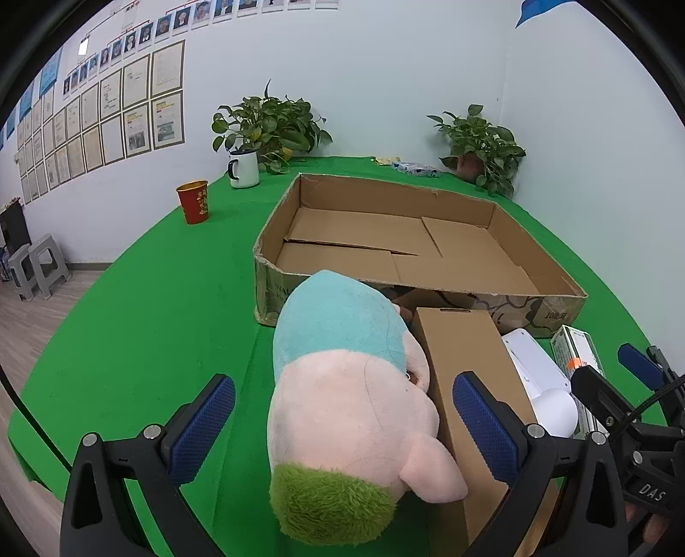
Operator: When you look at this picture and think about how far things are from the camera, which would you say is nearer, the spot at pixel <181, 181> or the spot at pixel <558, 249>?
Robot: The spot at pixel <558, 249>.
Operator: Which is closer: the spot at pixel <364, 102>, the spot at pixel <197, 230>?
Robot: The spot at pixel <197, 230>.
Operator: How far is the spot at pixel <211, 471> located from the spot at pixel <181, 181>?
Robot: Approx. 1.705 metres.
